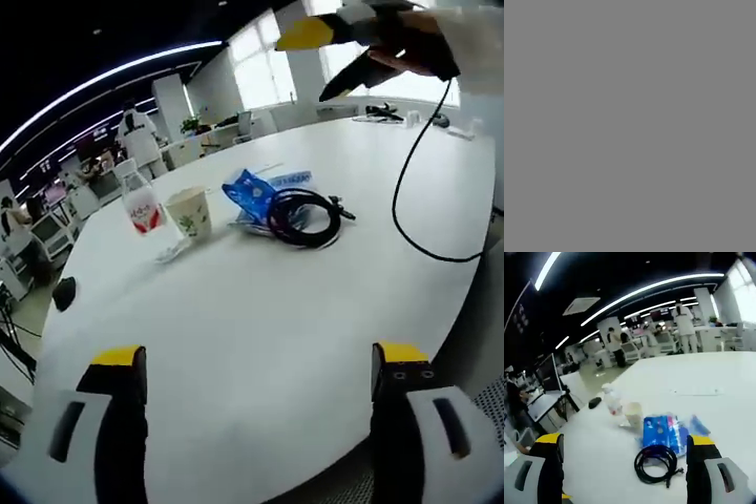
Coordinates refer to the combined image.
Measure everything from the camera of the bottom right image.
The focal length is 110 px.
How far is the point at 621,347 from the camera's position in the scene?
9.473 feet

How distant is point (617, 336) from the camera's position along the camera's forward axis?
118.34 inches

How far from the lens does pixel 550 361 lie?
525 millimetres

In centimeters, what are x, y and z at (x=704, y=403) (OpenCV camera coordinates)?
(29.2, 9.4, 35.5)

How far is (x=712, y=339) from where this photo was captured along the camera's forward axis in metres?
2.21

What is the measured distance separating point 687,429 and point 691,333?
8.324 feet

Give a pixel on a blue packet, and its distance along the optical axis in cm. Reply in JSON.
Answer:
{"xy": [662, 430], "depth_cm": 27.3}

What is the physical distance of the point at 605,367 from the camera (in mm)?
4325

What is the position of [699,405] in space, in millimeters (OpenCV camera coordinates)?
(271, 102, 357)

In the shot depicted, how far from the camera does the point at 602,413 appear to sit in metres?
0.52

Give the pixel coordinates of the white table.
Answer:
[722,420]

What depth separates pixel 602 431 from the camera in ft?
1.33

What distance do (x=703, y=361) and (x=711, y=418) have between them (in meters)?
0.52

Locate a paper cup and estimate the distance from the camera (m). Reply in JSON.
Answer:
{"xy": [633, 412], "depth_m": 0.352}

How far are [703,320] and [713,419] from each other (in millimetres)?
5658

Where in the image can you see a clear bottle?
(612, 401)

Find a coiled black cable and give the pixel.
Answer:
(656, 463)

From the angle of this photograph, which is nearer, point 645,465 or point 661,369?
point 645,465

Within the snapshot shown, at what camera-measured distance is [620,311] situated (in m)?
4.90

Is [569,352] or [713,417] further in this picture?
[569,352]

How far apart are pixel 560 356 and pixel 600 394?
476.2 centimetres

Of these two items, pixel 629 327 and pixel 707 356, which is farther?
pixel 629 327
